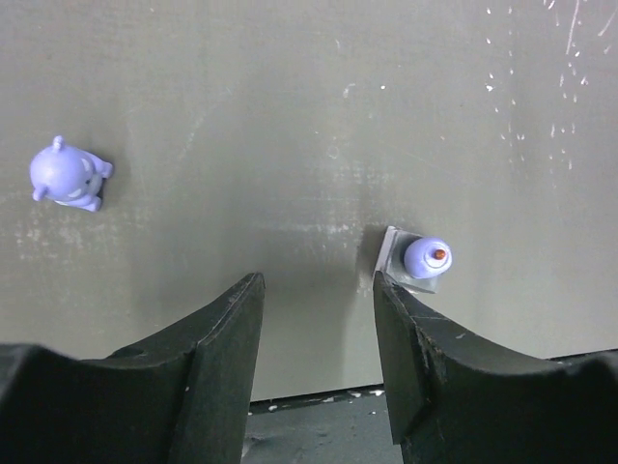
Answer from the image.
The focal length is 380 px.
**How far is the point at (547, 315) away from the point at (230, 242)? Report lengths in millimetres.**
roughly 160 millimetres

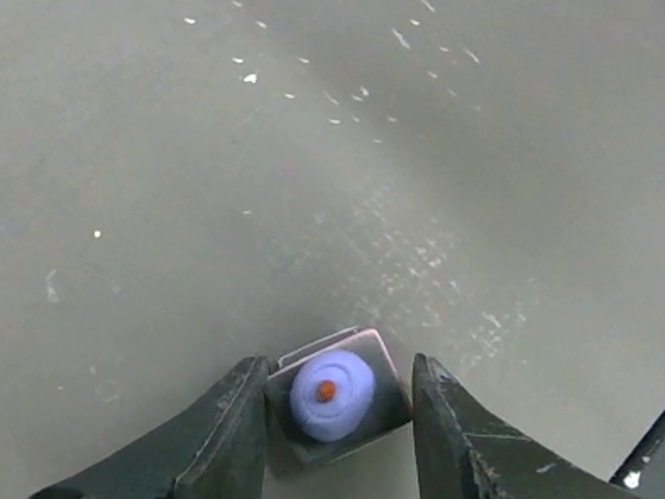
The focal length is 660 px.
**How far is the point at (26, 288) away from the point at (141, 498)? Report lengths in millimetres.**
roughly 96 millimetres

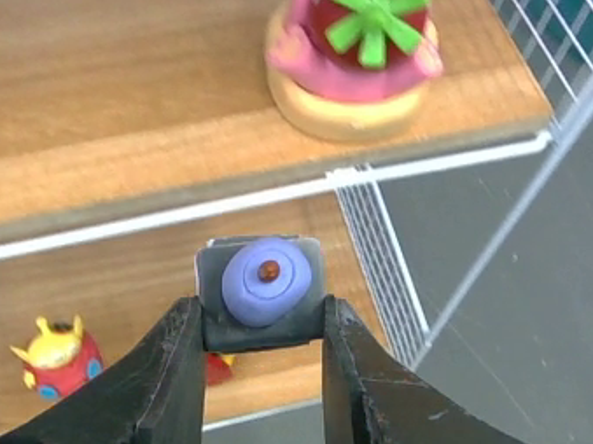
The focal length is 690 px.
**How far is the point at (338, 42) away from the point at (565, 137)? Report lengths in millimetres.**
roughly 97 millimetres

